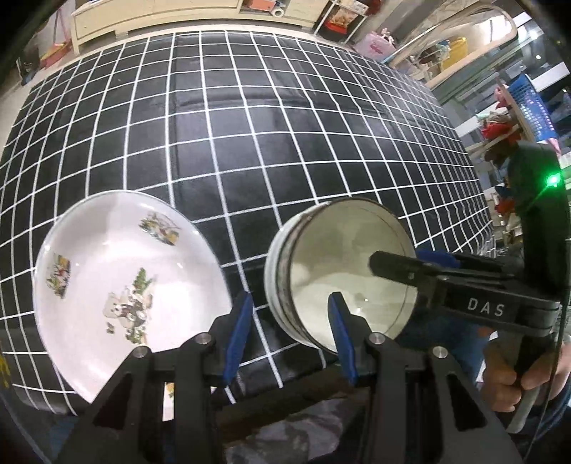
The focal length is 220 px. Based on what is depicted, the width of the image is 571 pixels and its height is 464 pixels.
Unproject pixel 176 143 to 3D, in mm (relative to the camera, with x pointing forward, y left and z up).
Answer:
(221, 137, 118)

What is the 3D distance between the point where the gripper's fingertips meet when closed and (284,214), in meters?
0.14

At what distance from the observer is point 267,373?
20.7 cm

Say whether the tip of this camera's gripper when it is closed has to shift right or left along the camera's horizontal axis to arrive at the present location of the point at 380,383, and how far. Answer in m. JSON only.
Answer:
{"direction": "right", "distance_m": 0.030}

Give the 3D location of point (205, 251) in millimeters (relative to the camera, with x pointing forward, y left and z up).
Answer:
(166, 67, -9)

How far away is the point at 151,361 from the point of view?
0.06m

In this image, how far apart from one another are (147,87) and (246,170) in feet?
0.73

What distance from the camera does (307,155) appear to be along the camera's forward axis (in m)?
0.28

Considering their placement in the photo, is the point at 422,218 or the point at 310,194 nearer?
the point at 310,194

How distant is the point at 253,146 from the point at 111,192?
179mm

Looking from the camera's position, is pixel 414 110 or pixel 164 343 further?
pixel 414 110

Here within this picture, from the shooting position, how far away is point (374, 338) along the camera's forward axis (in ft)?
0.25

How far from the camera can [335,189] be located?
291 mm

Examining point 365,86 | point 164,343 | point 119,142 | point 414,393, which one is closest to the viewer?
point 414,393

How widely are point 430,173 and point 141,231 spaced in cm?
53.9

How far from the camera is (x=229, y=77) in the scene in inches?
10.65

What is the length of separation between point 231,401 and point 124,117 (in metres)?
0.38

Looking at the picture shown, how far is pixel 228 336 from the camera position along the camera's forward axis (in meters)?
0.09

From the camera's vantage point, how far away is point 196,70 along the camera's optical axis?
25.1 cm

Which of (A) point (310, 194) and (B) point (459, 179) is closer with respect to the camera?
(A) point (310, 194)

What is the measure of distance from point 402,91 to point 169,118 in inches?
24.77

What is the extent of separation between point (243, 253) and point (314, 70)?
1.295 ft

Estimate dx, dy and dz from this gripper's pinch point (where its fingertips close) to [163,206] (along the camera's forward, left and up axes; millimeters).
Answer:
(25, 101, 62)

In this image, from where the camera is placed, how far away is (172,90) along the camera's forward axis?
0.23 metres

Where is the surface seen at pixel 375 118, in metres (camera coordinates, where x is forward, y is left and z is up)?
(0.374, -0.178, 0.250)

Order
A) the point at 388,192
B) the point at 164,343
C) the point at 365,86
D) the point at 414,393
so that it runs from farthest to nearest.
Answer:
the point at 365,86 → the point at 388,192 → the point at 164,343 → the point at 414,393

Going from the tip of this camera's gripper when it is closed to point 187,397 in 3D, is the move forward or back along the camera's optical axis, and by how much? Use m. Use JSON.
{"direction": "back", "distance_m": 0.081}
